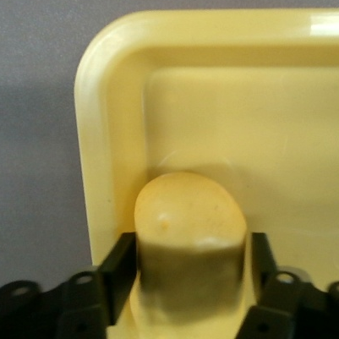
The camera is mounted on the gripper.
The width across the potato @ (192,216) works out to 5.2 cm.
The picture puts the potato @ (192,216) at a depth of 15.2 cm.
